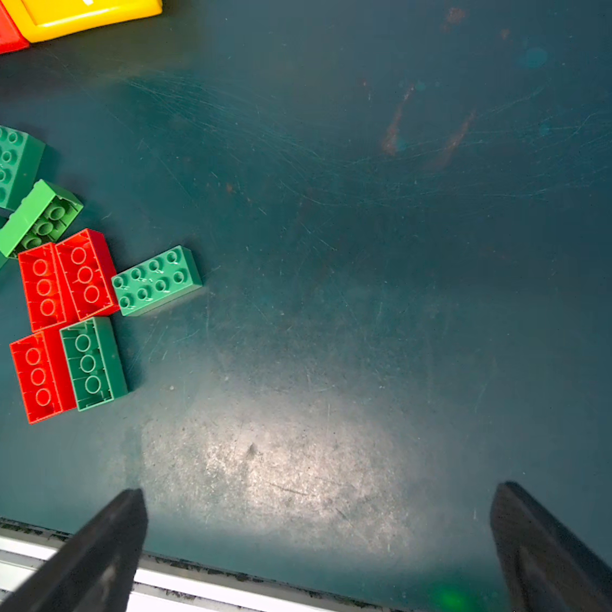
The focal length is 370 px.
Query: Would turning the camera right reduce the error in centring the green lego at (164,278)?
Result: no
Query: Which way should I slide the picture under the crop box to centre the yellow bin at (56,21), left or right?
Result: right
